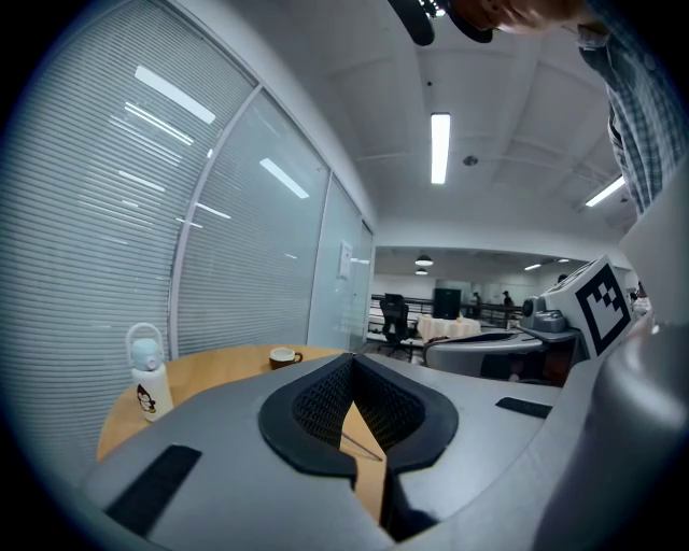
The straight-line distance between the brown-and-white coffee cup located at (285,356) and point (451,145) is 3.44 m.
Along the camera's viewing axis, the brown-and-white coffee cup located at (285,356) is 0.56 m out.
Looking through the camera, point (426,160) is about 2.45 m away.
Point (333,282) has a depth from the camera of 1.88 m.
Judging by eye, point (455,187) is 2.97 m from the camera.
Weighing point (220,266) against point (391,305) for camera distance, the nearer is point (220,266).
Point (451,145) lies at roughly 1.99 m from the camera.
Point (451,151) has a depth from the camera of 2.10 m.
